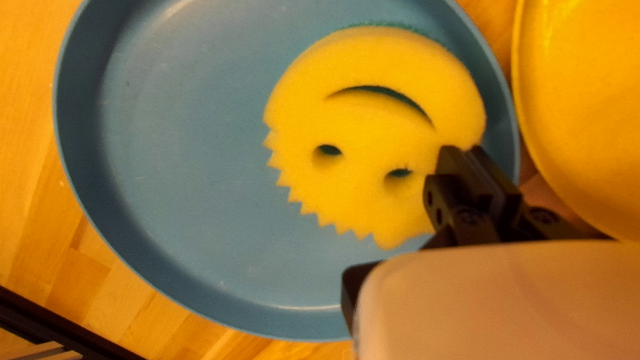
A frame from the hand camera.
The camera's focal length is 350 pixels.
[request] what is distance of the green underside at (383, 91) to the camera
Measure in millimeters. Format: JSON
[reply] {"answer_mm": 153}
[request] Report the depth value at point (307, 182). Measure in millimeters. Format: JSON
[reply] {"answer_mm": 175}
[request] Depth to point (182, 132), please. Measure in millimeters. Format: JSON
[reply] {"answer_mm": 210}
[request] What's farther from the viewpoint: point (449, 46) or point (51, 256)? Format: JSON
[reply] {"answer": "point (51, 256)"}
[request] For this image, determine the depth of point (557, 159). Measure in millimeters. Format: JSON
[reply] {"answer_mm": 183}
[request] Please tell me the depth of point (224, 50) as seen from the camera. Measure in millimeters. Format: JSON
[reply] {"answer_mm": 184}
